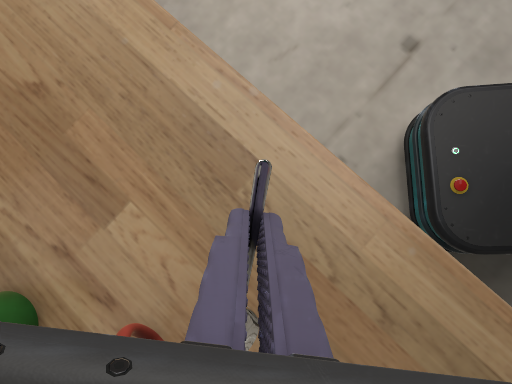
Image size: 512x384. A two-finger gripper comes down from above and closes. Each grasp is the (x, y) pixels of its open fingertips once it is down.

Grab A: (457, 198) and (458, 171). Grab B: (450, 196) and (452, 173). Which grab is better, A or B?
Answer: A

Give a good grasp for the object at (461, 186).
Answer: [[456, 175], [463, 195]]

